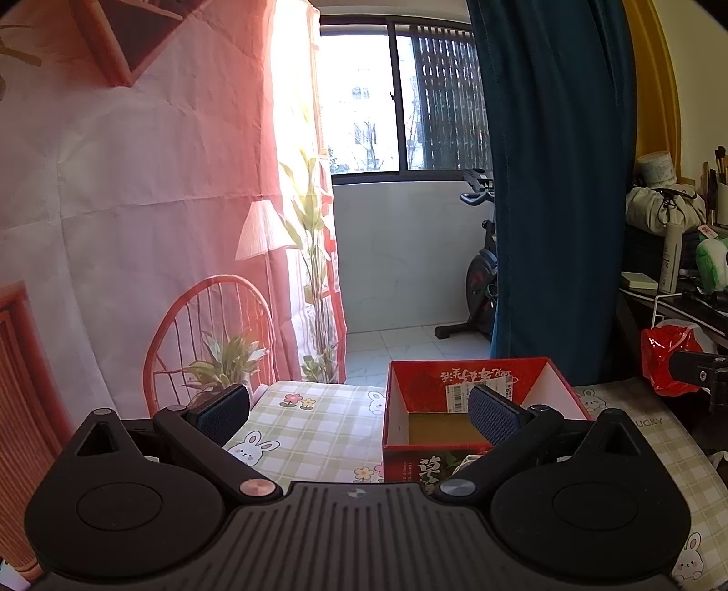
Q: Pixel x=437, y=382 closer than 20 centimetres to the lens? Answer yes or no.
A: no
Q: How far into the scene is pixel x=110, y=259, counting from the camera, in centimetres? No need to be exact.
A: Around 36 centimetres.
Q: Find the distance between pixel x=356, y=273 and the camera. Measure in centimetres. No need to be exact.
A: Looks like 224 centimetres.
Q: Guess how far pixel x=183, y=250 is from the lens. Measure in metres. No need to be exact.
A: Maybe 0.50 metres.
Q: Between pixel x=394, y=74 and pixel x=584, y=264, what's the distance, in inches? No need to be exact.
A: ~80 inches
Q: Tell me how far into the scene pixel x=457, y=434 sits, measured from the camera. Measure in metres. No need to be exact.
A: Estimated at 0.57 metres.
